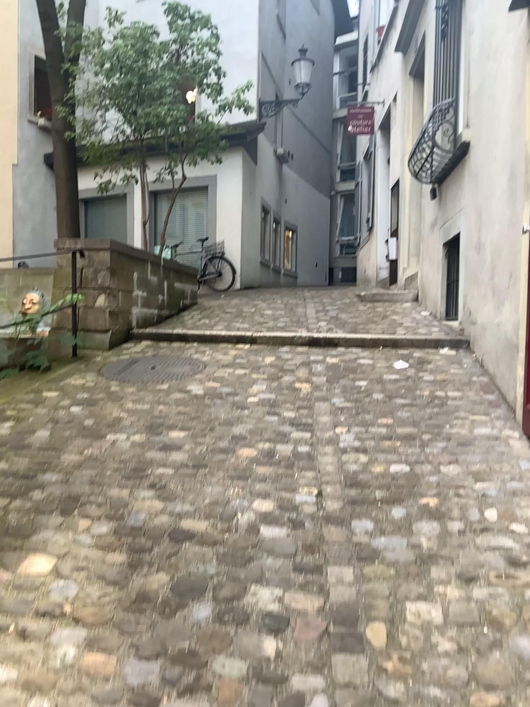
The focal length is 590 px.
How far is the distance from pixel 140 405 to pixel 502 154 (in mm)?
2751

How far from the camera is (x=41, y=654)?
150cm

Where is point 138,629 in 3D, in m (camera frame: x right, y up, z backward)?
(-0.34, -0.76, -1.58)

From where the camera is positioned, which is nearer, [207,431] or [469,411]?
[207,431]

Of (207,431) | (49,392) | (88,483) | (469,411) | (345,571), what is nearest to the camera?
(345,571)

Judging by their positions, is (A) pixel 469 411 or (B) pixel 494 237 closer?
(A) pixel 469 411

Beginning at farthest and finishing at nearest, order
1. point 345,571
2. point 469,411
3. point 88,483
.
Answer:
point 469,411
point 88,483
point 345,571

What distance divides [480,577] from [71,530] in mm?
1332

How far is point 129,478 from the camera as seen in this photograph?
2381 millimetres

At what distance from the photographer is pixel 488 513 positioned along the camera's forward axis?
2.08 metres

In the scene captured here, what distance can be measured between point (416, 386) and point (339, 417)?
27.5 inches

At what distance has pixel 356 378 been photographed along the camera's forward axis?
3.71m

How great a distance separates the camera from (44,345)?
432cm

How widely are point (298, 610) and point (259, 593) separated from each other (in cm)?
13

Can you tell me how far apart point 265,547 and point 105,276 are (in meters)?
3.20

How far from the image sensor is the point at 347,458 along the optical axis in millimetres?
2596

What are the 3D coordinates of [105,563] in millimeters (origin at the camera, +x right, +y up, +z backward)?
(-500, -684, -1845)

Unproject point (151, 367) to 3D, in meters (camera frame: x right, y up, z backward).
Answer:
(-0.75, -0.14, -3.91)

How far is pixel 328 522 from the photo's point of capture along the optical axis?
2104 millimetres

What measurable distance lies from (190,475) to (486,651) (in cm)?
130

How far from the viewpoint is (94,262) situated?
4.63 meters

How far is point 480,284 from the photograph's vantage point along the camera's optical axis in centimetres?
418

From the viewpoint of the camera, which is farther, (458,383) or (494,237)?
(494,237)
